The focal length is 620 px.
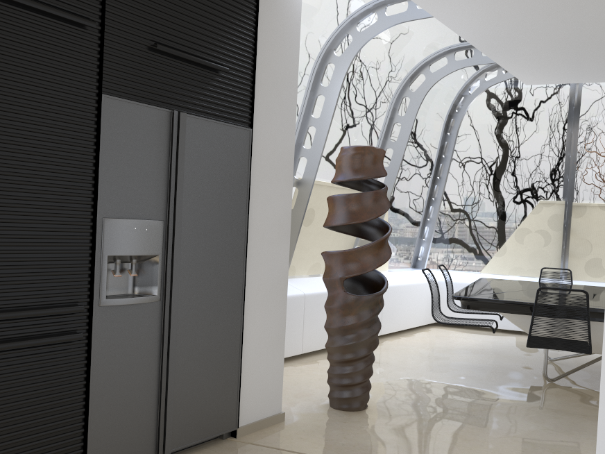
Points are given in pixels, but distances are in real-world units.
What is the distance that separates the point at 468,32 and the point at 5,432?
436 centimetres

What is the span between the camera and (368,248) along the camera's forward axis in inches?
162

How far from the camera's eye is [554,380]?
5.36 meters

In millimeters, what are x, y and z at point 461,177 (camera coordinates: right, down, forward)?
(2154, -673, 8382)

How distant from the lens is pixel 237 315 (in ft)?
11.5

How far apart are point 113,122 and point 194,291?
3.19 feet

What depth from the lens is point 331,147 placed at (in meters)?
6.35

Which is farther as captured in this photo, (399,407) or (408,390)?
(408,390)

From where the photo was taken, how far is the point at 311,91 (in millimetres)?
5751

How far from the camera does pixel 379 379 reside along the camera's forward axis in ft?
16.9

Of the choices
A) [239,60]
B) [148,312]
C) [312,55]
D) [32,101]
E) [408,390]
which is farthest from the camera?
[312,55]

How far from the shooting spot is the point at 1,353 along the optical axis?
242cm

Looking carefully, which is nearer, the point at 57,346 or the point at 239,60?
the point at 57,346

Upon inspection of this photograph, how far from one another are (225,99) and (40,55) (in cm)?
109

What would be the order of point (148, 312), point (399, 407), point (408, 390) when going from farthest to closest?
point (408, 390)
point (399, 407)
point (148, 312)

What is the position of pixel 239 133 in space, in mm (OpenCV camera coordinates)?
(-353, -524, 3474)

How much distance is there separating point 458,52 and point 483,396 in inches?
150

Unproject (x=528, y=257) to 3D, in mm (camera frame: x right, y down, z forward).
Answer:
(3036, 416, 8271)

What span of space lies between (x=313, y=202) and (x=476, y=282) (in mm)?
1941

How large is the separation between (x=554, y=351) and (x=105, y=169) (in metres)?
5.75

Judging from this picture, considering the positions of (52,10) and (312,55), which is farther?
(312,55)

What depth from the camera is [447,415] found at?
4.23 m

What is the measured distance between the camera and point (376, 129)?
691 cm
